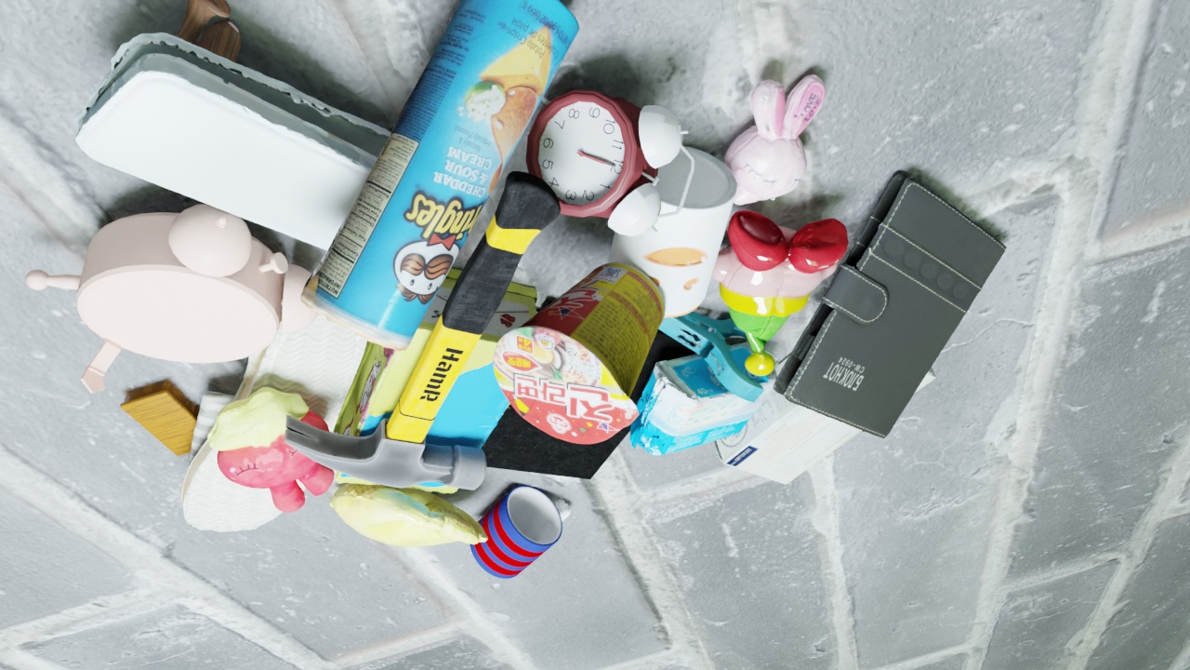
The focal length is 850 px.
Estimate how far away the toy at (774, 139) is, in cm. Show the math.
Edges: (773, 80), (741, 206)
True size ≈ 9.6 cm
Size in the image = √((773 − 741)² + (206 − 80)²) = 130 px
Distance = focal length × true size / size in the image = 850 × 9.6 / 130 = 62.8 cm
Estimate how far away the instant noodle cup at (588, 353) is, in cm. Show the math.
Edges: (510, 408), (663, 297)
True size ≈ 13.5 cm
Size in the image = √((663 − 510)² + (408 − 297)²) = 189 px
Distance = focal length × true size / size in the image = 850 × 13.5 / 189 = 60.7 cm
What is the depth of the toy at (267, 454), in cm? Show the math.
Edges: (211, 429), (327, 428)
True size ≈ 9.7 cm
Size in the image = √((327 − 211)² + (429 − 428)²) = 116 px
Distance = focal length × true size / size in the image = 850 × 9.7 / 116 = 71.1 cm
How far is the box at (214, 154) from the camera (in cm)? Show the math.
Edges: (101, 84), (358, 194)
True size ≈ 17.5 cm
Size in the image = √((358 − 101)² + (194 − 84)²) = 280 px
Distance = focal length × true size / size in the image = 850 × 17.5 / 280 = 53.1 cm
